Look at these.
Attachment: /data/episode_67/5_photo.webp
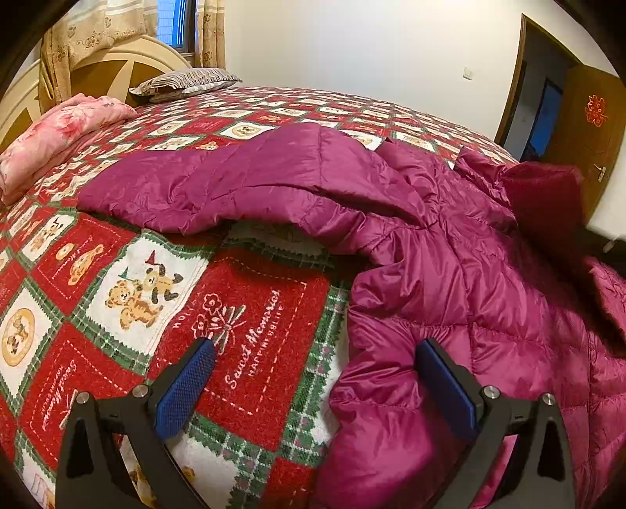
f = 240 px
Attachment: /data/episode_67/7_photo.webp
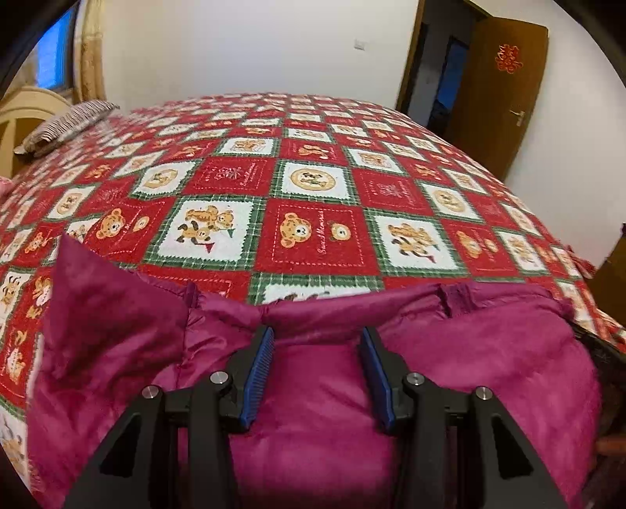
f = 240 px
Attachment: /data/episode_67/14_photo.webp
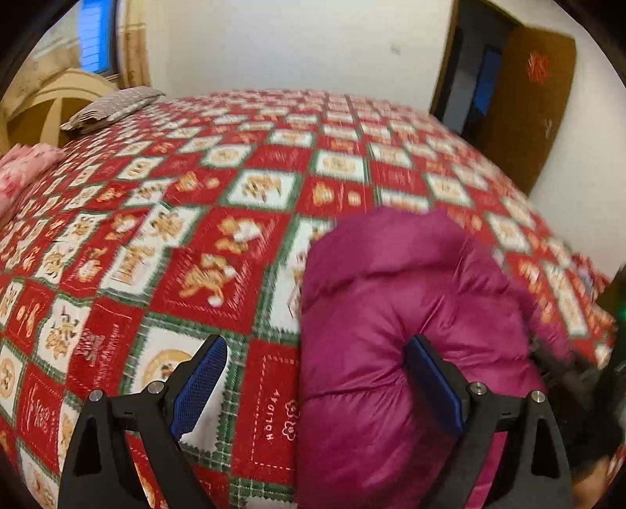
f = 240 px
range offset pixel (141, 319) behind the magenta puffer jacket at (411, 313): 1.3 in
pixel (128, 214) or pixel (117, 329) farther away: pixel (128, 214)
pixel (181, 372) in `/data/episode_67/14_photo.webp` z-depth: 3.0 in
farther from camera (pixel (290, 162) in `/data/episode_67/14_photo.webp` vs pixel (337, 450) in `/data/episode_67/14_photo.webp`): pixel (290, 162) in `/data/episode_67/14_photo.webp`
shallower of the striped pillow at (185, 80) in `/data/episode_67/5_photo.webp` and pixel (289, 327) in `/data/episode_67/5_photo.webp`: pixel (289, 327) in `/data/episode_67/5_photo.webp`
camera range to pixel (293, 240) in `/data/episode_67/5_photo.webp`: 5.8 in
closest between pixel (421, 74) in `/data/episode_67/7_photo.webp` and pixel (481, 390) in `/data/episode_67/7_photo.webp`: pixel (481, 390) in `/data/episode_67/7_photo.webp`
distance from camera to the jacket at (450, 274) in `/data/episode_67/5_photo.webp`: 4.7 in
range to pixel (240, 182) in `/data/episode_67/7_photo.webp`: 8.6 in
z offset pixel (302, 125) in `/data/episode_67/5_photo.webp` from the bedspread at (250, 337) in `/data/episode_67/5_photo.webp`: 3.0 in
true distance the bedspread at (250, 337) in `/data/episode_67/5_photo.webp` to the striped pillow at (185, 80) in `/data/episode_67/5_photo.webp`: 48.7 in
